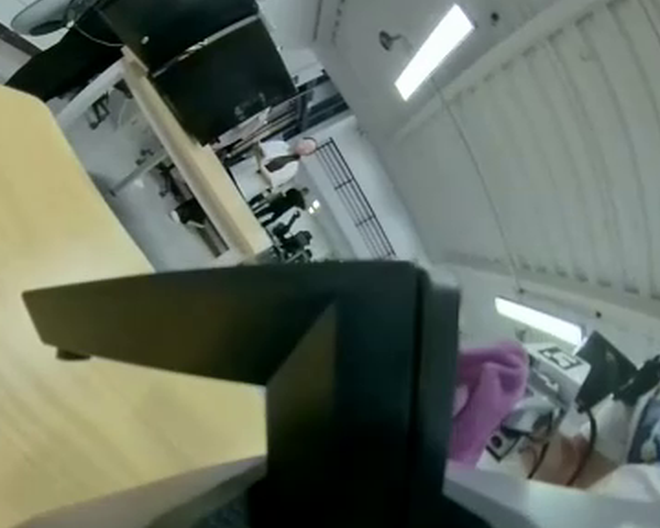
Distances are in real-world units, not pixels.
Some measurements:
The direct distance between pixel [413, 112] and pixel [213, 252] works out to 9 feet.
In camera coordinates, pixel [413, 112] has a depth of 9 feet.
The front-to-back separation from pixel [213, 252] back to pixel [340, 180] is 7 feet.
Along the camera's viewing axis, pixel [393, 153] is 13 feet out.
